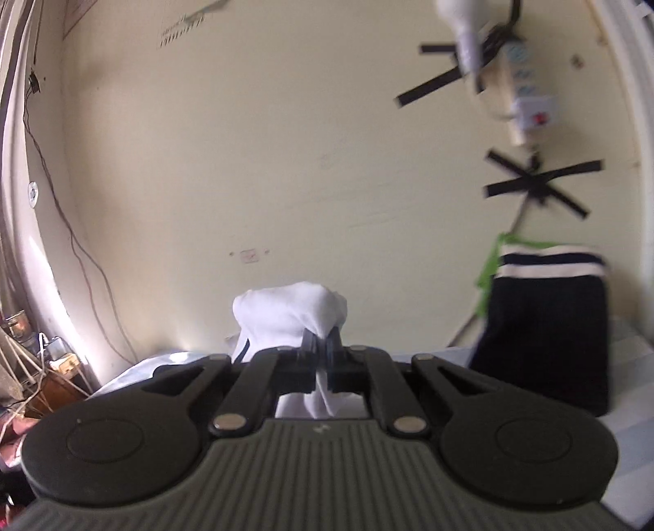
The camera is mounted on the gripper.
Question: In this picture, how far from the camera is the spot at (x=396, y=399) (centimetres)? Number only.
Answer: 6.5

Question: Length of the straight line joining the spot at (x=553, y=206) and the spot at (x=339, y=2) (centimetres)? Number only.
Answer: 41.2

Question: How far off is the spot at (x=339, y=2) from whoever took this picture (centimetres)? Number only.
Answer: 31.7

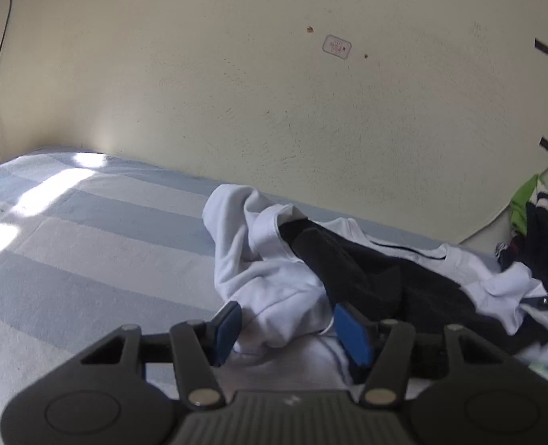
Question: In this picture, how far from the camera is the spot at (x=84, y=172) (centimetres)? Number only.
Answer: 29.7

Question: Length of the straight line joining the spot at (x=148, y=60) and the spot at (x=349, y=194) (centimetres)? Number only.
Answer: 32.2

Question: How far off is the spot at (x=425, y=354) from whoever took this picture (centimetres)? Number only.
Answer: 7.8

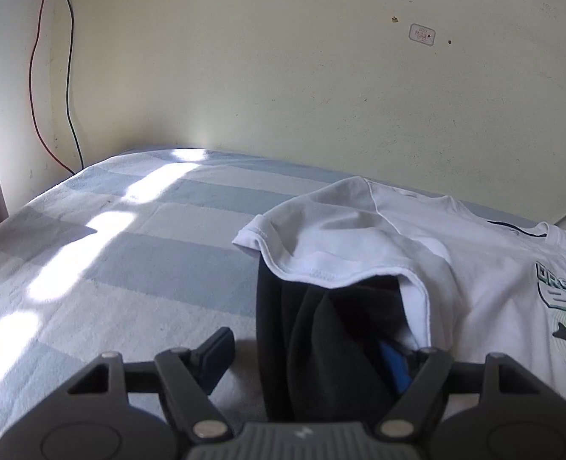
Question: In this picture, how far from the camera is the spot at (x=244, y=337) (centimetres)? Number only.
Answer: 15.6

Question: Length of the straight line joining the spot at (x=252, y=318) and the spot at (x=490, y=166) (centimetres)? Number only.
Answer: 40.1

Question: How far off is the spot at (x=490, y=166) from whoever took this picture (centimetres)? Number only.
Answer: 37.7

